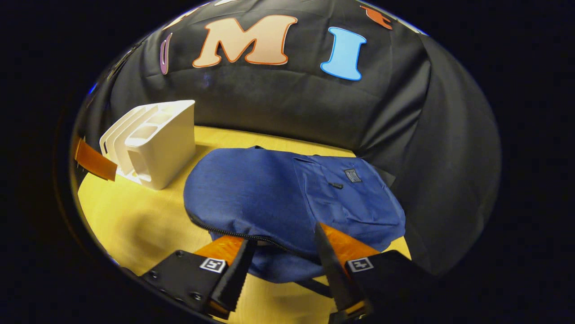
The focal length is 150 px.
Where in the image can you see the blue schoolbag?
(288, 197)

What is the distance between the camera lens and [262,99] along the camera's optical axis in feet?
1.64

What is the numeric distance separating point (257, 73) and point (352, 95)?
37.4 centimetres

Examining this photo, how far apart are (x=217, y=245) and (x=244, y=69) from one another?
1.942ft

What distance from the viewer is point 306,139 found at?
23.96 inches

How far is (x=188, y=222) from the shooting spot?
9.20 inches

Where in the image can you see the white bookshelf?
[151,141]

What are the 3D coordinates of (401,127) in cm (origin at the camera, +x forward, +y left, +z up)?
(50.7, -54.1, 20.9)

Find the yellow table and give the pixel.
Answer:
(134, 224)

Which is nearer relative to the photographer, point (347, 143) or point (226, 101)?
point (226, 101)

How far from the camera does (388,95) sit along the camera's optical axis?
1.394ft

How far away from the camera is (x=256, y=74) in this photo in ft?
1.41

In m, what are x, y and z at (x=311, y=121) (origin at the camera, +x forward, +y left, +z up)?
(0.549, -0.093, 0.202)

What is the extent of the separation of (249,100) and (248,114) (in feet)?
0.21

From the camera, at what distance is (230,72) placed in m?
0.41

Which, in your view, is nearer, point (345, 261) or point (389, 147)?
point (345, 261)

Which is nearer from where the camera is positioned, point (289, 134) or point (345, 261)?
point (345, 261)

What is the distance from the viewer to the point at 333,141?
0.60 meters

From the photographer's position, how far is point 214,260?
0.203 feet

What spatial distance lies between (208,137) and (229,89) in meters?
0.23
